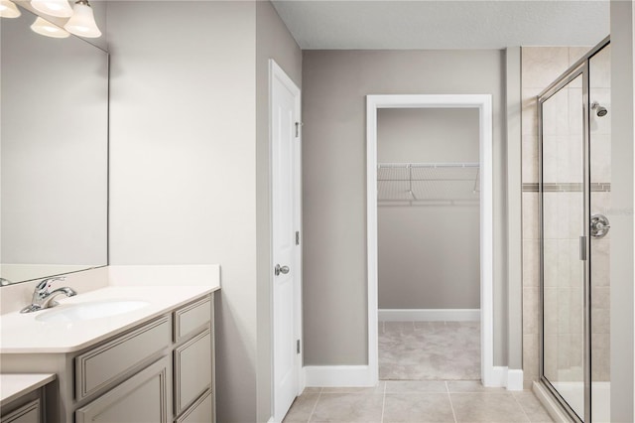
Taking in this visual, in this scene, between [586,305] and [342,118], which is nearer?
[586,305]

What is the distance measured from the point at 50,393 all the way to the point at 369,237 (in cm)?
236

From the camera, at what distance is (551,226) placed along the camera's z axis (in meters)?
2.94

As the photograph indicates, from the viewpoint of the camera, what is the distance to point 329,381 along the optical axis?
3291 mm

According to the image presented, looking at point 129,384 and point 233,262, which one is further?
point 233,262

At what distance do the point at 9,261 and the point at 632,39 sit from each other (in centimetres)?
244

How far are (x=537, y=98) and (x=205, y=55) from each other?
2.32 meters

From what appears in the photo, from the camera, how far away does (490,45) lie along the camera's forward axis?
3.19 m

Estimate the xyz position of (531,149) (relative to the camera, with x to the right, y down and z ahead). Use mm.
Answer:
(1530, -444, 3168)

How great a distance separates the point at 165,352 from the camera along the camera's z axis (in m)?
1.78

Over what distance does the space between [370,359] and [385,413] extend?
486 millimetres

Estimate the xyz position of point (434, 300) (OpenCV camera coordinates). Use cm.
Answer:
(135, 103, 511)

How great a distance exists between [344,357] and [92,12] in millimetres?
2680

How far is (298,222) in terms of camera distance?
10.4 ft

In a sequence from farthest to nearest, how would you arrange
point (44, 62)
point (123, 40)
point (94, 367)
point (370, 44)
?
point (370, 44) > point (123, 40) > point (44, 62) > point (94, 367)

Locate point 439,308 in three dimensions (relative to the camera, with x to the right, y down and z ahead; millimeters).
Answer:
(1404, 1117, 5113)

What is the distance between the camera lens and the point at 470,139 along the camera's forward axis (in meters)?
5.02

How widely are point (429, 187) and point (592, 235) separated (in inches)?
108

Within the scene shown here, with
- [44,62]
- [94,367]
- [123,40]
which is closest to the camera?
[94,367]

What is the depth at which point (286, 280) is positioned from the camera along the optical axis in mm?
2887

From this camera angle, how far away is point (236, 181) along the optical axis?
7.39ft

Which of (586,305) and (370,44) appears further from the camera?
(370,44)

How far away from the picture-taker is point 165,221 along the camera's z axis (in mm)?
2281
